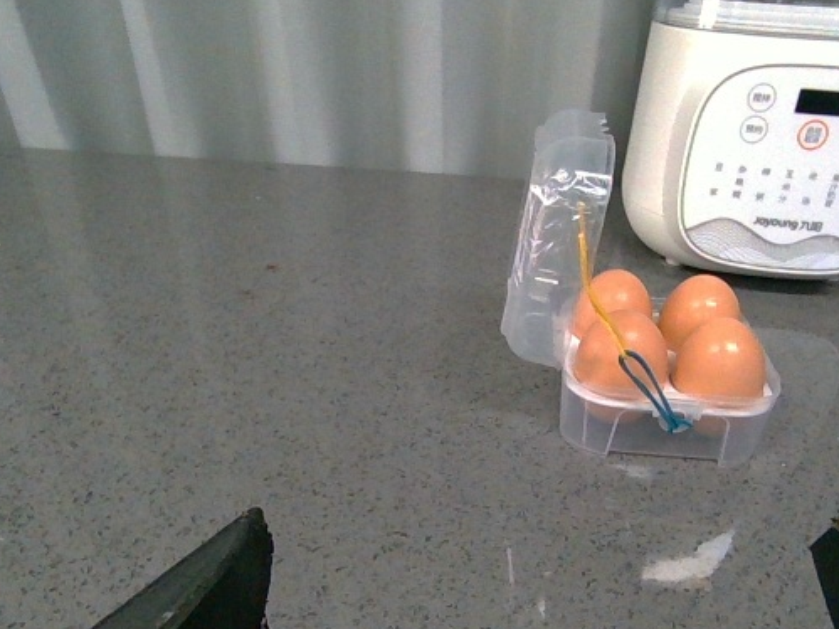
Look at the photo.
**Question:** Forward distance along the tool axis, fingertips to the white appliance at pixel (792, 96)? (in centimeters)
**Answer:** 37.2 cm

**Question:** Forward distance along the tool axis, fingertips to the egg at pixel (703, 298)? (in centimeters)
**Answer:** 23.5 cm

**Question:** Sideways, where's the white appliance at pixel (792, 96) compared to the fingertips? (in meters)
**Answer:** 0.183 m right

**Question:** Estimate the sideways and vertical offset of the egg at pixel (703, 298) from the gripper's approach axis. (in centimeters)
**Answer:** 10.1 cm right, 5.6 cm down

